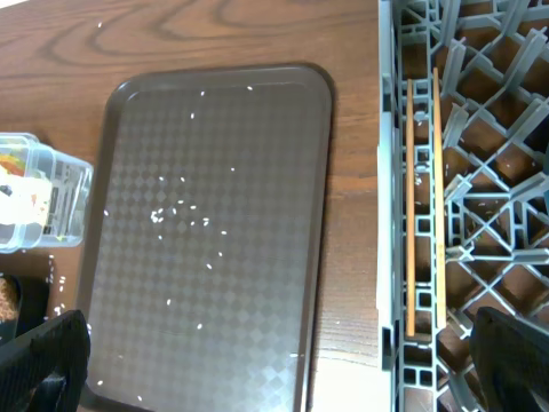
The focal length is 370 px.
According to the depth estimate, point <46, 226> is 42.9 cm from the camera.
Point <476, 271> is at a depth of 32.4 cm.
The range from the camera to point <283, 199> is 40.1 cm.
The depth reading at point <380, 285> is 26.4 cm.
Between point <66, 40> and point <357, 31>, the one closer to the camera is point <357, 31>.
